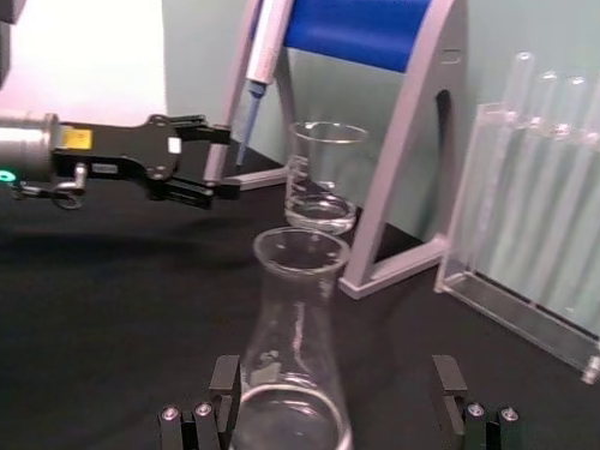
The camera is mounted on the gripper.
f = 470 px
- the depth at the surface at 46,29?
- 0.913 meters
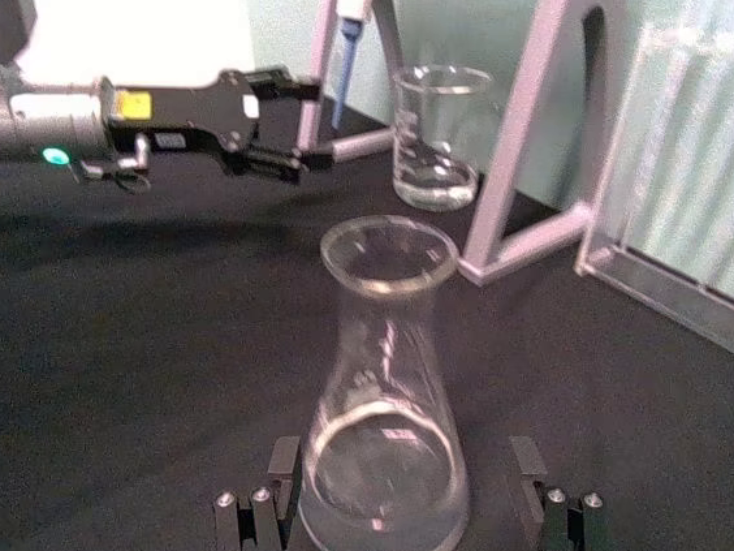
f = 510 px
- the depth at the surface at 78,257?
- 0.443 meters
